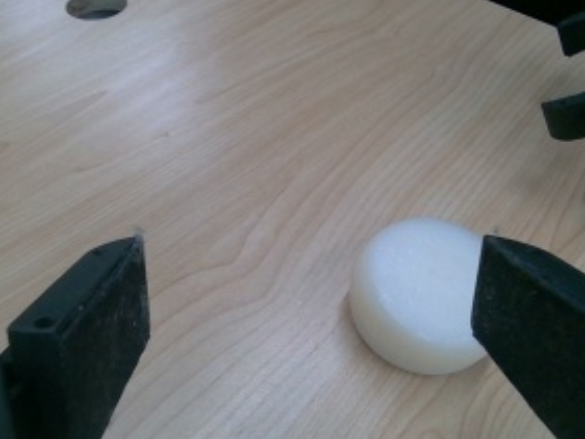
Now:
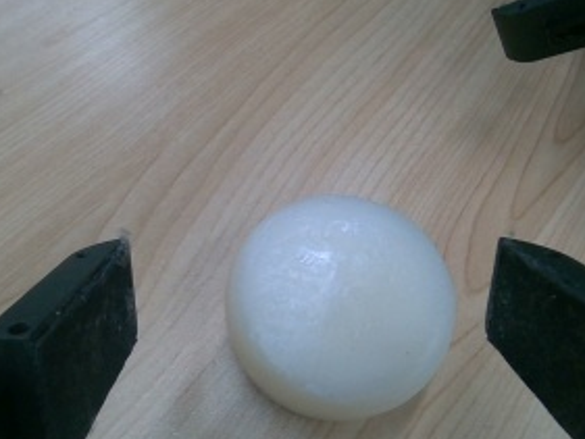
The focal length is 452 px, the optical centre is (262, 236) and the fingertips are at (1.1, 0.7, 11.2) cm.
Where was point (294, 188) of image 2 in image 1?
[387, 218]
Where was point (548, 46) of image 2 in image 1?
[581, 131]
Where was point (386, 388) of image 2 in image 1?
[462, 347]
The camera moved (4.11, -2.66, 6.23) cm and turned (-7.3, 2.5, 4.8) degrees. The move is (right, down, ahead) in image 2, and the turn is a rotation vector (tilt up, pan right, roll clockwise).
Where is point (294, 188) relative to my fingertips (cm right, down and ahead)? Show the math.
Match in image 1: (387, 218)
Lens distortion: small
Corrected for the turn = (387, 218) rotated by (7.3, -2.5, -4.8) degrees = (363, 151)
Shift in x = 363 - 294 = 69 px
Pixels from centre = 363 - 262 = 101 px
Depth = (focal length × move right - pixels from centre × move ahead) / shift = (452 × 4.11 - 101 × 6.23) / 69 = (1857.72 - 629.23) / 69 = 1228.49 / 69 = 17.8 cm
Right of the camera = (x - centre x) × depth / focal length = (294 - 262) × 17.8 / 452 = 1.3 cm
Down from the camera = (y - centre y) × depth / focal length = (188 - 236) × 17.8 / 452 = -1.9 cm
From the fingertips = (right, down, depth) - fingertips = (1.3, -1.9, 17.8) - (1.1, 0.7, 11.2) = (0.2, -2.6, 6.6) cm
Between the fingers? no
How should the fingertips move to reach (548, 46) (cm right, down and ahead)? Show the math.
Match in image 1: (581, 131)
Lens distortion: small
Corrected for the turn = (581, 131) rotated by (7.3, -2.5, -4.8) degrees = (553, 46)
Shift in x = 553 - 548 = 5 px, too small to triangulate
Depth ≈ 16.4 cm
Right of the camera ≈ 10.5 cm
Down from the camera ≈ -7.0 cm
From the fingertips = (right, down, depth) - fingertips = (10.5, -7.0, 16.4) - (1.1, 0.7, 11.2) = (9.4, -7.7, 5.2) cm
Between the fingers? no
